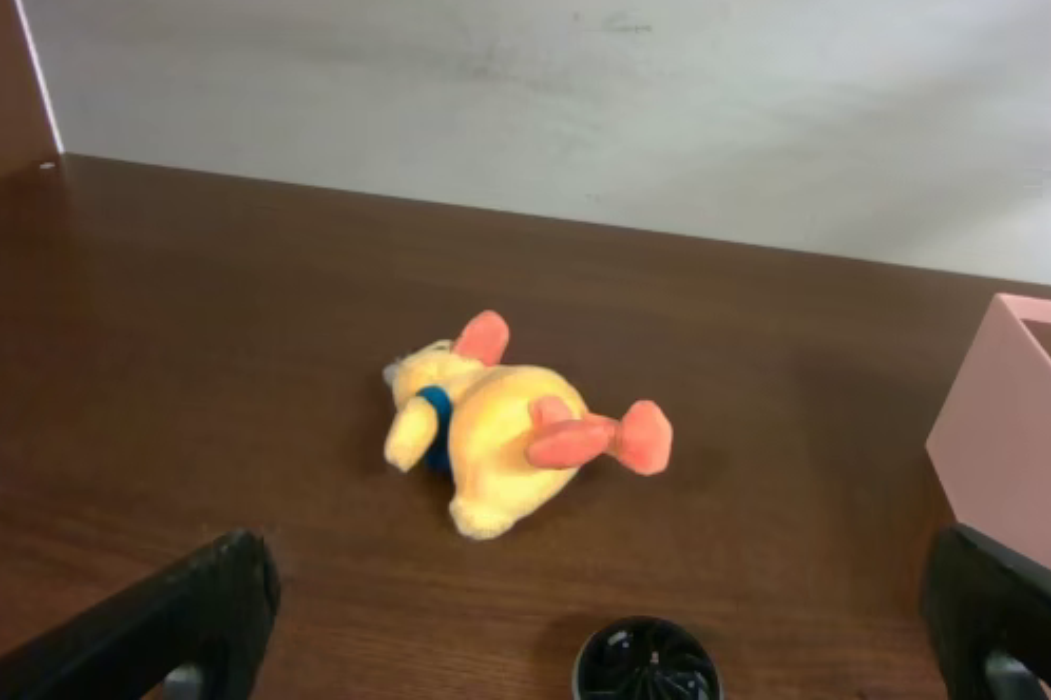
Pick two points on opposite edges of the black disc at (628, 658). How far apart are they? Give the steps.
Physical size ~ 4.8 cm
Opposite edges: (577, 658), (710, 658)
Apparent size = 710 - 577 = 133 px
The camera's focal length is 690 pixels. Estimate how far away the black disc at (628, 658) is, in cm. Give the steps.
Distance from the camera = focal length * physical size / apparent size = 690 * 4.8 / 133 = 24.9 cm
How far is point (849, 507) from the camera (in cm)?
35.3
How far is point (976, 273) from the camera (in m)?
0.623
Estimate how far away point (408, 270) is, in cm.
52.3
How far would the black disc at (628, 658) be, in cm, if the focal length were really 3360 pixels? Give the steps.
Distance from the camera = focal length * physical size / apparent size = 3360 * 4.8 / 133 = 121.3 cm
